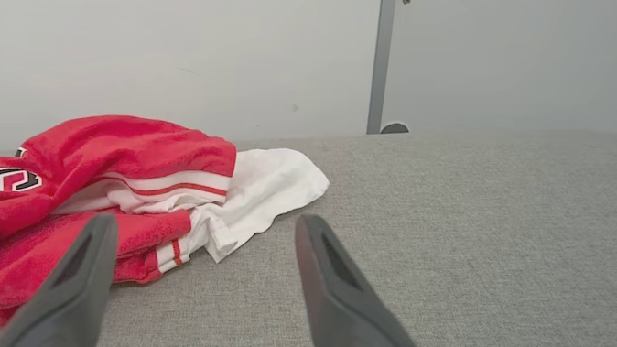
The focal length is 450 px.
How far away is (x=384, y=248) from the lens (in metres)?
0.300

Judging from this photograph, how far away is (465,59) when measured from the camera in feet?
2.274

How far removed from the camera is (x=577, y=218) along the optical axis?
1.136ft

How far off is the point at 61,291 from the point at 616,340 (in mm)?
268

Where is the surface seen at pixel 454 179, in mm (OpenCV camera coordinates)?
(108, 4, 382)

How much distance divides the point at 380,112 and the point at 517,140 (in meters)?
0.269

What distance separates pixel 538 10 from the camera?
26.36 inches

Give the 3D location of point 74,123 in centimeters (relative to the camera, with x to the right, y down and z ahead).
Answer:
(-15.7, -3.4, 28.5)

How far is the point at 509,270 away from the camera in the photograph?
0.966 ft

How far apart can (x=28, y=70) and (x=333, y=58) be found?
411 mm

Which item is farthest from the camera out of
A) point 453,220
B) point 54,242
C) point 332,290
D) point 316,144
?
point 316,144

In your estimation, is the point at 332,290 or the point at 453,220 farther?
the point at 453,220

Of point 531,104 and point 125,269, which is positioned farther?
point 531,104

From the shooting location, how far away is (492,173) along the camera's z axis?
0.394 m

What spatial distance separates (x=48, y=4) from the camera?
514 mm

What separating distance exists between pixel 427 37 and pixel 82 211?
541 millimetres

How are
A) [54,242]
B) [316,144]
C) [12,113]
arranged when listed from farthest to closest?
[12,113] → [316,144] → [54,242]

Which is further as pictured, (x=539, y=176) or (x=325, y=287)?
(x=539, y=176)

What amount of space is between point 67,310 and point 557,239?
0.314 metres

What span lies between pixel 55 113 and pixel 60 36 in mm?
113

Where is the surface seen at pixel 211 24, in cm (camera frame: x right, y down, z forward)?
(-12.0, -19.0, 56.2)

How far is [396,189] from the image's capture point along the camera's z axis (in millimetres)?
363

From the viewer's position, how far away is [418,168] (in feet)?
1.287
